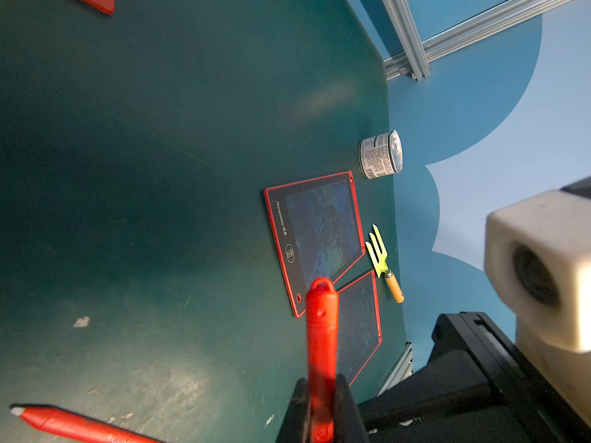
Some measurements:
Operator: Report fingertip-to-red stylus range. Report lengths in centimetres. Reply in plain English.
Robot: The red stylus lies roughly 3.1 cm from the fingertips.
